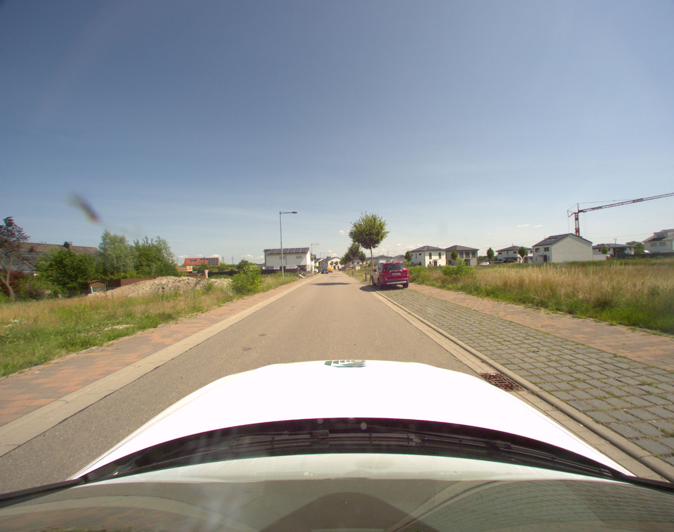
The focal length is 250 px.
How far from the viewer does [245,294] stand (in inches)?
553

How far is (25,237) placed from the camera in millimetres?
27343

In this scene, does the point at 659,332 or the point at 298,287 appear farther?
the point at 298,287

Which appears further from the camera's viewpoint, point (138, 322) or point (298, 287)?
point (298, 287)

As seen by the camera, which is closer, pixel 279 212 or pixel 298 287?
pixel 298 287

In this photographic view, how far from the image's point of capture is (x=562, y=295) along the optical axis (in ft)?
25.0

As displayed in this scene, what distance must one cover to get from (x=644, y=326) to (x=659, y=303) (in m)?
0.63

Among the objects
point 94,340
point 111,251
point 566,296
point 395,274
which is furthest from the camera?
point 111,251

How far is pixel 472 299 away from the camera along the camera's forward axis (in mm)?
9533

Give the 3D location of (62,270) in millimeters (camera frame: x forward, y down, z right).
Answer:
(30825, 675, -34083)

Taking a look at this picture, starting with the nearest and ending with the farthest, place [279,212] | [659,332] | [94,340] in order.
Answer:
[659,332] < [94,340] < [279,212]

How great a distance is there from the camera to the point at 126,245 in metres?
41.6

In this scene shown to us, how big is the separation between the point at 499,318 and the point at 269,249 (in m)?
70.7

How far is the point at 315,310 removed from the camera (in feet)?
28.4

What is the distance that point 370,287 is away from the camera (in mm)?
17305

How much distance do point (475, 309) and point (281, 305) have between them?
6925 millimetres

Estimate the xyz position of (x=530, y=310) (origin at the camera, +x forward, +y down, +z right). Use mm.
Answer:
(7049, 1266, 5266)

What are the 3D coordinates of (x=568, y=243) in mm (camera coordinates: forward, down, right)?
(78099, -6337, 70306)

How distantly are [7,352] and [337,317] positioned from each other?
6740 mm

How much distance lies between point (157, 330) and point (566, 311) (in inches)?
415

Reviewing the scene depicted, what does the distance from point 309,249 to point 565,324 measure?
7019cm

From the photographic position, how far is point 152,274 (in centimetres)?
4622

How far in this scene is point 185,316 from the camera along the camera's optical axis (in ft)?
26.5
